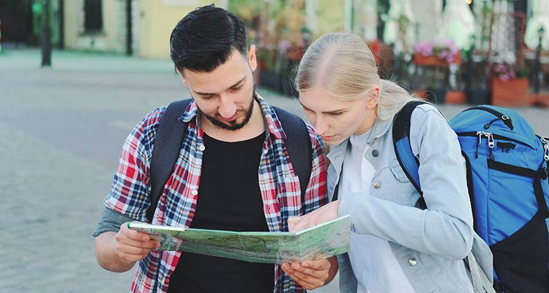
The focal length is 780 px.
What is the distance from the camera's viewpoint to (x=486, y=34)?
1402cm

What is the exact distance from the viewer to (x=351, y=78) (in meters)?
1.96

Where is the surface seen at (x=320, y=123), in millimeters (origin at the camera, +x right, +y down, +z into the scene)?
(115, -58, 1971)

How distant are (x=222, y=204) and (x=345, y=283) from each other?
0.40 metres

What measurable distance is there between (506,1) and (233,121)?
1618cm

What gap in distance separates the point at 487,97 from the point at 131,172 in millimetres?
12039

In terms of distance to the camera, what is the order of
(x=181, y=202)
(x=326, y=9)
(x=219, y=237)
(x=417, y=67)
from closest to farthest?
(x=219, y=237)
(x=181, y=202)
(x=417, y=67)
(x=326, y=9)

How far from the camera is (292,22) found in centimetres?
1642

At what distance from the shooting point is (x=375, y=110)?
2.04 metres

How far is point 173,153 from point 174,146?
0.07ft

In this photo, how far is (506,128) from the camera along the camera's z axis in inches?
79.0

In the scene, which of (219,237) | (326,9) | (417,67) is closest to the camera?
(219,237)

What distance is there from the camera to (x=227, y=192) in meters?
2.18

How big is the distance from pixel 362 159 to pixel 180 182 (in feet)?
1.64

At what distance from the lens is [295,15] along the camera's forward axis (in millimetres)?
16469

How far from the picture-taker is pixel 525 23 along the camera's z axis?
583 inches

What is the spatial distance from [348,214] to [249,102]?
1.87 feet

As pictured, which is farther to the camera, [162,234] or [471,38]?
[471,38]

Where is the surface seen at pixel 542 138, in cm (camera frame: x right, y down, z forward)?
(72, -2, 211)

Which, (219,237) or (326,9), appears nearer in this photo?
(219,237)

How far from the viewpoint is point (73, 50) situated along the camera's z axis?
3409cm

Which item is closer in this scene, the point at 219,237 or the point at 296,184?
the point at 219,237

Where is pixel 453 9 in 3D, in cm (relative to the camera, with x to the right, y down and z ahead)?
(362, -276, 1584)
